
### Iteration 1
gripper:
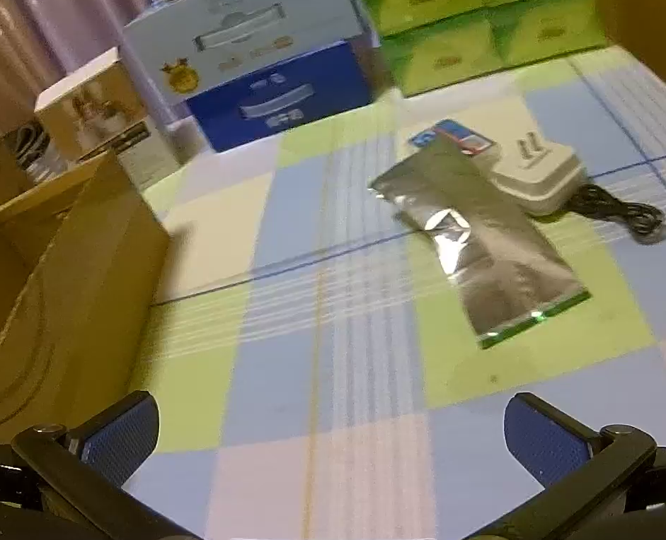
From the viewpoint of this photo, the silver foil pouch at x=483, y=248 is 34.3 centimetres away.

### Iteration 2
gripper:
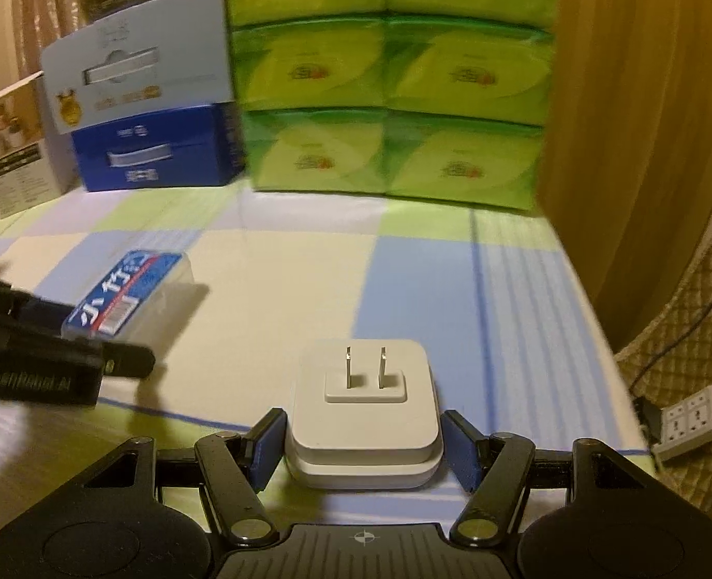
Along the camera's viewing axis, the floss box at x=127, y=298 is 19.0 centimetres out.
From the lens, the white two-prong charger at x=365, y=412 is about 12.4 centimetres away.

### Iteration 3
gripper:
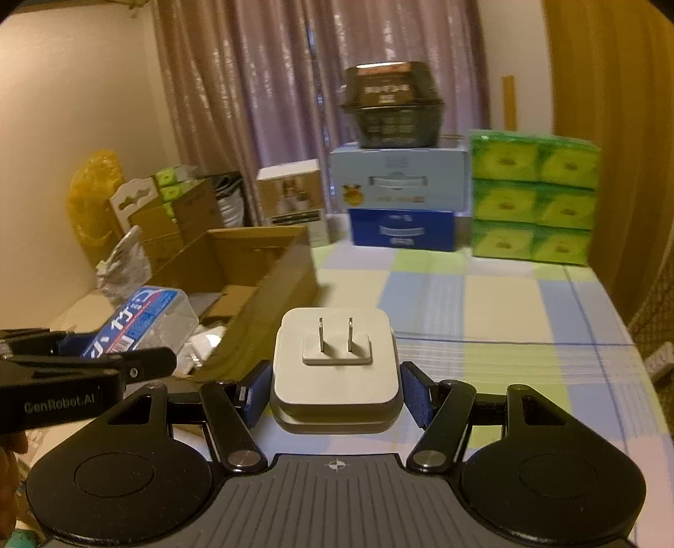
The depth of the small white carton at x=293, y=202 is 67.4 centimetres.
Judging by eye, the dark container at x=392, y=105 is 52.2 centimetres from the camera.
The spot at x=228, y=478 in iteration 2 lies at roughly 7.3 centimetres from the camera.
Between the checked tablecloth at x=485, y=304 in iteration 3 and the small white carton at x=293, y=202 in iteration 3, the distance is 44.1 centimetres.
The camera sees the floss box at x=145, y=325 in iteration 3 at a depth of 16.8 centimetres.
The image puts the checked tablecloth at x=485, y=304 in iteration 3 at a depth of 48.8 centimetres.
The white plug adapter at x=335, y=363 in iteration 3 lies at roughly 12.4 centimetres from the camera.
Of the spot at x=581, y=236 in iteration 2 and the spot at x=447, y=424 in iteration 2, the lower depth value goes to the spot at x=447, y=424 in iteration 2.
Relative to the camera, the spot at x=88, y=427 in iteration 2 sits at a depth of 16.5 centimetres.
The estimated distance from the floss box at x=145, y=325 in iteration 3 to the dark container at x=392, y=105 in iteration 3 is 54.1 centimetres.
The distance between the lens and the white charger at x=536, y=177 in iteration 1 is 38.1 centimetres.
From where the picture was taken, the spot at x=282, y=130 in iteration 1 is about 67.4 centimetres away.
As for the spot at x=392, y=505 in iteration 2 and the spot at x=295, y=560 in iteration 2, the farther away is the spot at x=392, y=505 in iteration 2.
